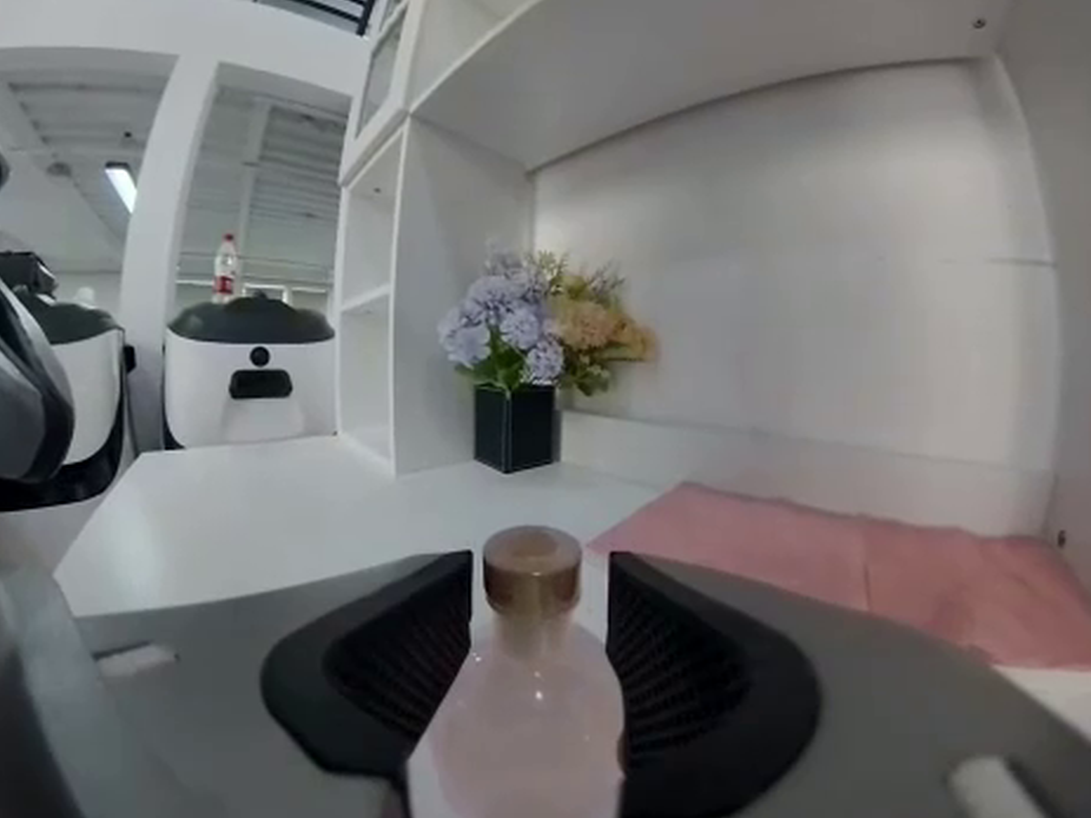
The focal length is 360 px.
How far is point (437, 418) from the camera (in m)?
0.475
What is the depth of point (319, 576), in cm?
21.5
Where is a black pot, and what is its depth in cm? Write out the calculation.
Position in the image: (512, 425)
Opposite edges: (474, 430), (557, 430)
Size in the image = 557 - 474 = 83 px
True size: about 11.6 cm
Distance from the camera = focal length * true size / size in the image = 360 * 11.6 / 83 = 50.3 cm
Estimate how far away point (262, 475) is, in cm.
39.7
